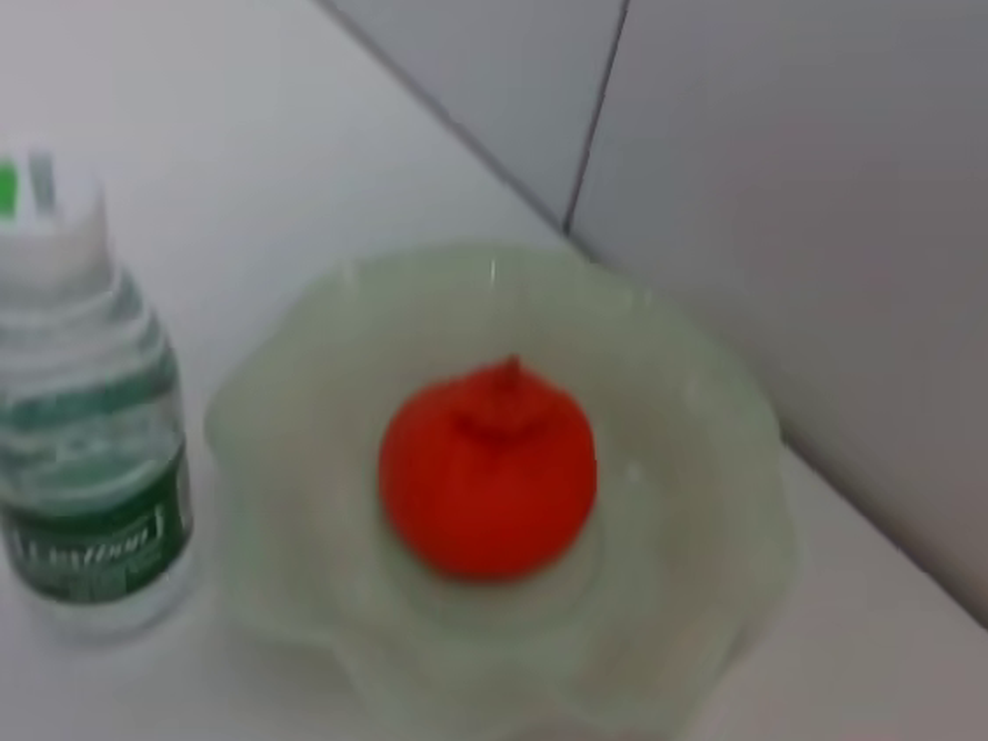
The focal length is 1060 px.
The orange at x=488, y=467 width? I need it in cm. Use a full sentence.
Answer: The estimated width of the orange at x=488, y=467 is 8.6 centimetres.
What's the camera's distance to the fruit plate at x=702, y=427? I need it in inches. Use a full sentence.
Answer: Measured from the camera, the fruit plate at x=702, y=427 is 17.7 inches away.
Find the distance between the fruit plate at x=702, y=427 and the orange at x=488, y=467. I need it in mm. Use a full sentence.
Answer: The Euclidean distance from the fruit plate at x=702, y=427 to the orange at x=488, y=467 measures 103 millimetres.
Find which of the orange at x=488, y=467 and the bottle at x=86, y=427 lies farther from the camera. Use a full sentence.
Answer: Checking the orange at x=488, y=467 against the bottle at x=86, y=427, the farther from the camera turns out to be the orange.
